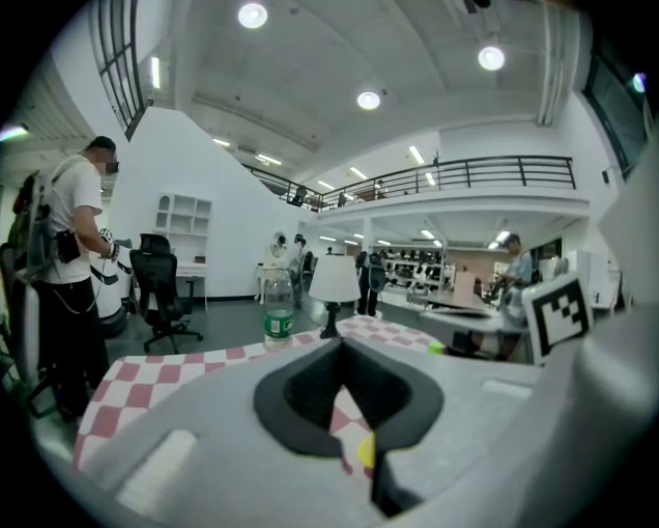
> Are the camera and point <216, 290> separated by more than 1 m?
Yep
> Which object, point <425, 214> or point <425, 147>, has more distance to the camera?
Point <425, 147>
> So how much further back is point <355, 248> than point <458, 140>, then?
5.59 m
